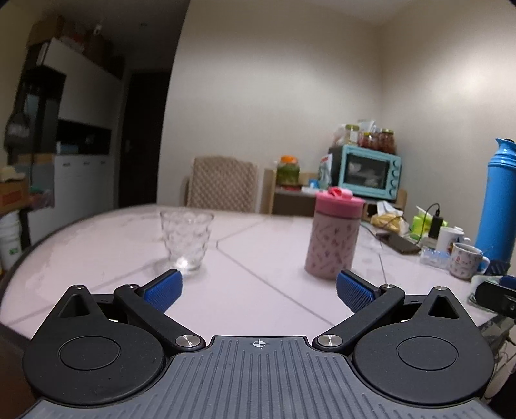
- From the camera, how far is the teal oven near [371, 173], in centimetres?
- 139.7 cm.
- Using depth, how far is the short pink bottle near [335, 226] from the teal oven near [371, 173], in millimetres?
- 1209 mm.
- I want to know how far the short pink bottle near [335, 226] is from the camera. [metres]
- 0.372 m.
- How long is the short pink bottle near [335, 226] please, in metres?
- 0.154 m.
